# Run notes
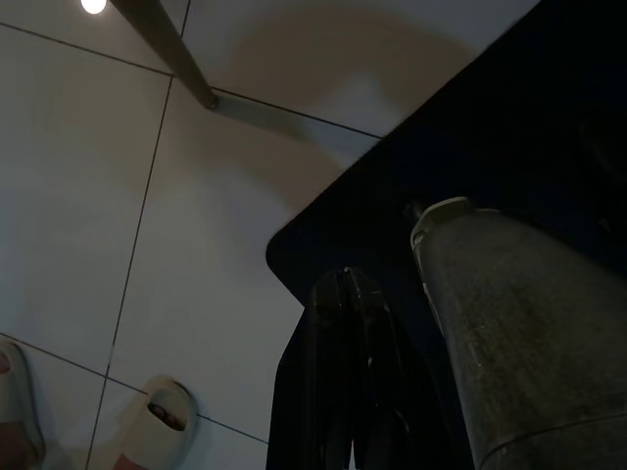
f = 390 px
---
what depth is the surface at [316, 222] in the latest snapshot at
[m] 0.593 m.
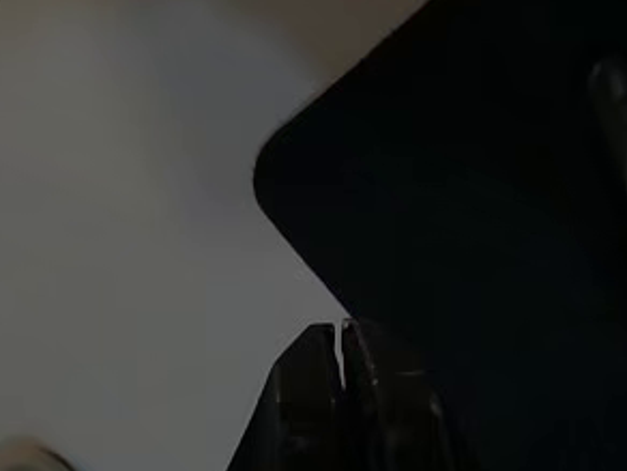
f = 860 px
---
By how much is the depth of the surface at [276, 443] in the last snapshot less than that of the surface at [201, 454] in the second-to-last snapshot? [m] 0.596 m.
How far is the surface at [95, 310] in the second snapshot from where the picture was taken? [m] 0.636 m.
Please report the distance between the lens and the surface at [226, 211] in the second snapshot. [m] 0.603 m.
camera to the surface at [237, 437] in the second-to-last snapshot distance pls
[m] 0.666 m.
